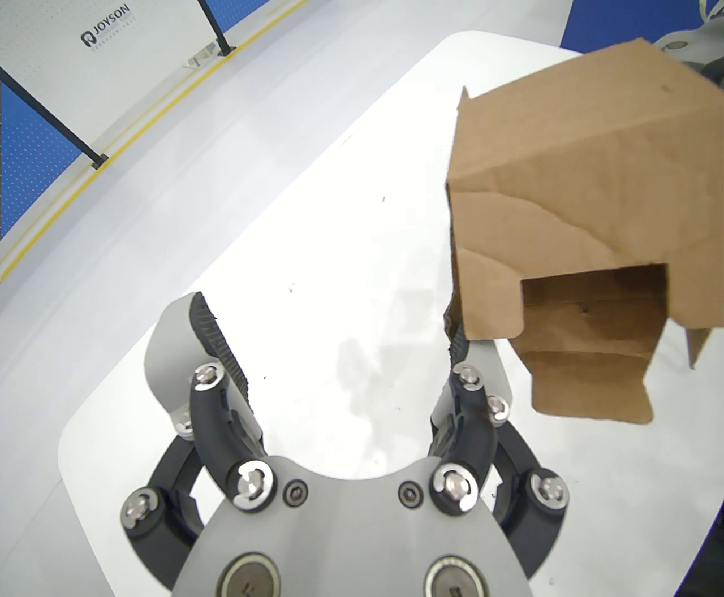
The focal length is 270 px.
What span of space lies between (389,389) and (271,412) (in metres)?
0.130

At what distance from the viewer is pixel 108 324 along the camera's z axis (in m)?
1.341

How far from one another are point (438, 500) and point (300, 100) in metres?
2.190

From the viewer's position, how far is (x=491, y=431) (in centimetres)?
7.8

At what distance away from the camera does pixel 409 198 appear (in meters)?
0.364

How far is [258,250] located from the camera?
385 mm

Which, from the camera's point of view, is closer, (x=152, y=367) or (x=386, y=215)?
(x=152, y=367)

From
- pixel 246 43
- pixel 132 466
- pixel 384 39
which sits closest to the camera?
pixel 132 466

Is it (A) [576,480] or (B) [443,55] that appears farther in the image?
(B) [443,55]

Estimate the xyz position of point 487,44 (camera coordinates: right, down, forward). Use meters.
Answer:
(0.248, -0.475, 0.458)

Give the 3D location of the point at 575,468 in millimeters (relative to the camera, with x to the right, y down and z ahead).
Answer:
(192, 140, 218)

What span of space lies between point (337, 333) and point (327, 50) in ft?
8.219

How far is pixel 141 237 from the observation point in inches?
60.56

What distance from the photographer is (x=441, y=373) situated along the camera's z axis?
272 mm

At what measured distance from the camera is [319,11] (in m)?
2.236

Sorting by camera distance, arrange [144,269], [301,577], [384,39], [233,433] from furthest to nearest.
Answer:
[384,39], [144,269], [233,433], [301,577]

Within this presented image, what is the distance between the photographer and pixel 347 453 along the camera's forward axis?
0.263 m

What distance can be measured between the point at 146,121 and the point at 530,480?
120.27 inches

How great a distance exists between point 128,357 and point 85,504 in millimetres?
183

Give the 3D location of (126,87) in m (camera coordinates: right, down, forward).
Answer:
(-1.731, -1.685, 1.909)

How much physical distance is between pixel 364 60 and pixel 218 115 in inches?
42.77

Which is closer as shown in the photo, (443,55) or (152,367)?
(152,367)

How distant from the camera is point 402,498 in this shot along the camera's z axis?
0.058 m
